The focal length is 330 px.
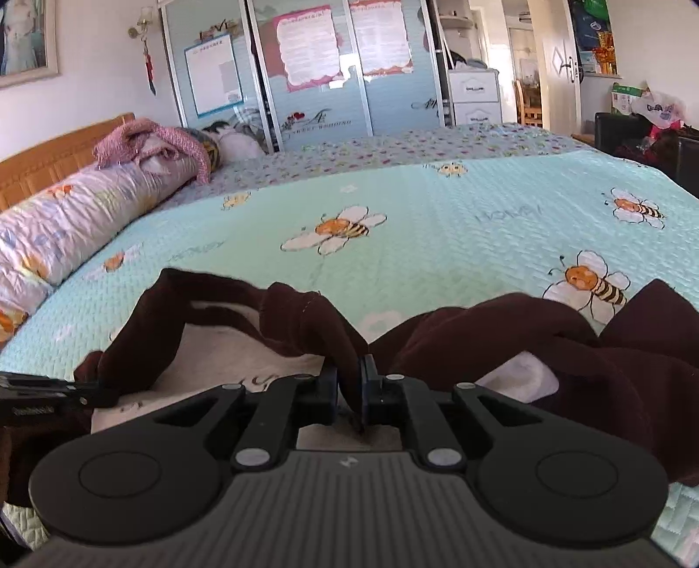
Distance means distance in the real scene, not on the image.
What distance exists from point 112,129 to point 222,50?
3.571ft

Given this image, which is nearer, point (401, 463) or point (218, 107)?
point (401, 463)

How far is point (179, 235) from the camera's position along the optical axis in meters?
0.679

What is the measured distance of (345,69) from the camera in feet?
6.255

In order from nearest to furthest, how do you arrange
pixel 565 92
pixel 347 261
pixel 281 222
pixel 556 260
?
1. pixel 556 260
2. pixel 347 261
3. pixel 281 222
4. pixel 565 92

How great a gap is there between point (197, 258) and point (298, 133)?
6.375 ft

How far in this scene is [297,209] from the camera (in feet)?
2.127

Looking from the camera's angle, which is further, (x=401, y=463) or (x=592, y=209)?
(x=592, y=209)

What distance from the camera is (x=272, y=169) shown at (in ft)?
3.701

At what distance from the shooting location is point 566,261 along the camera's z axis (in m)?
0.326

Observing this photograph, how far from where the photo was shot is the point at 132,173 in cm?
91.4

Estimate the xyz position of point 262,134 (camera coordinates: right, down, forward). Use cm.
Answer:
(-66.5, -112.7, 217.9)

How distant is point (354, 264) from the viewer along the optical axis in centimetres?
41.1

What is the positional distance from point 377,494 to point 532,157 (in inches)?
36.07

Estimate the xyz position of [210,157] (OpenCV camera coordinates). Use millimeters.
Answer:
(-649, -587, 1317)

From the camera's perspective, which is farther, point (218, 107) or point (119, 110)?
point (218, 107)

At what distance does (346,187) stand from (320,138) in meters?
1.709

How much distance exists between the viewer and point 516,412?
7.1 centimetres

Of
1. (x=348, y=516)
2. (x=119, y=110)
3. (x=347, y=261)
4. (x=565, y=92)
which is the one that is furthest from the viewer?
(x=565, y=92)

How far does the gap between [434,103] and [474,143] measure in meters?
1.313

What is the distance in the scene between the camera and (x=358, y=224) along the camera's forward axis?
20.45 inches

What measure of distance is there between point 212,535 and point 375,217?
52.0cm

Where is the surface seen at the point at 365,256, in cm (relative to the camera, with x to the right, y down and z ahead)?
(1.7, -3.9, 42.5)
